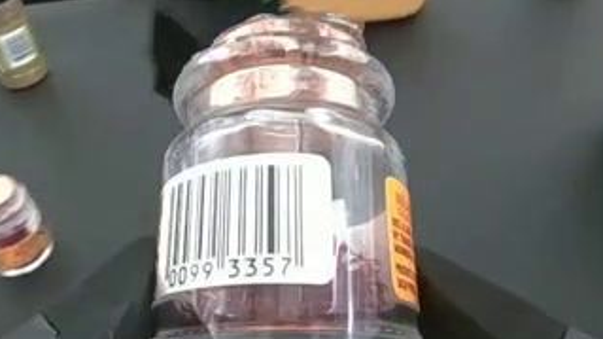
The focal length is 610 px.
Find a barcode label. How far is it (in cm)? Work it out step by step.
Position in the image: (248, 235)
Endpoints: (238, 157), (247, 282)
Apparent span = sqrt((247 - 238)^2 + (282 - 157)^2) = 125 px
Real span ≈ 1.8 cm
Distance = focal length * real span / apparent span = 610 * 1.8 / 125 = 8.8 cm
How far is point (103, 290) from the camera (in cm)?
8.1
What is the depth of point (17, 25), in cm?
54.6
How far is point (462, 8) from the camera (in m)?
0.569
